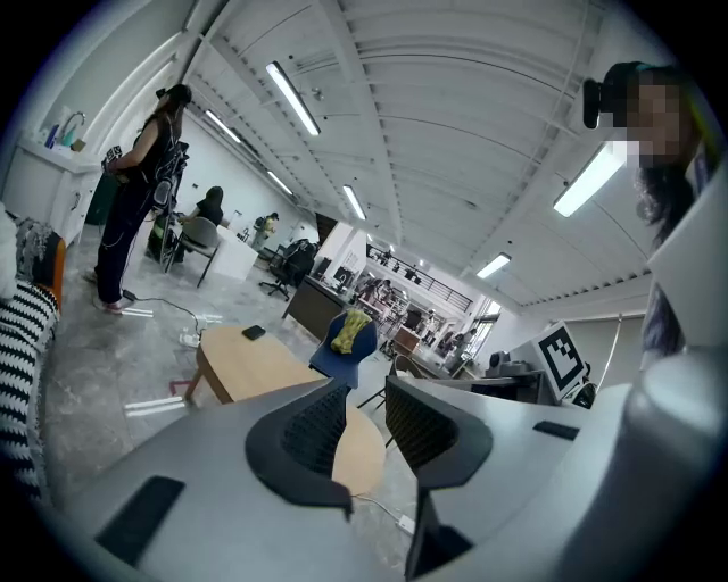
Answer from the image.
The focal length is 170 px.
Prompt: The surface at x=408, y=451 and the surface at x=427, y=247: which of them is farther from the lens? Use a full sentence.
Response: In this photo, of the surface at x=408, y=451 and the surface at x=427, y=247, the more distant one is the surface at x=427, y=247.

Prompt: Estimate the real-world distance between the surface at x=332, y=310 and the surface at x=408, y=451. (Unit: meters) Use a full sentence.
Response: From the surface at x=332, y=310 to the surface at x=408, y=451 it is 2.06 meters.

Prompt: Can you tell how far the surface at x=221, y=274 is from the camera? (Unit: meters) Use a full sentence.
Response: The range from the camera to the surface at x=221, y=274 is 2.29 meters.

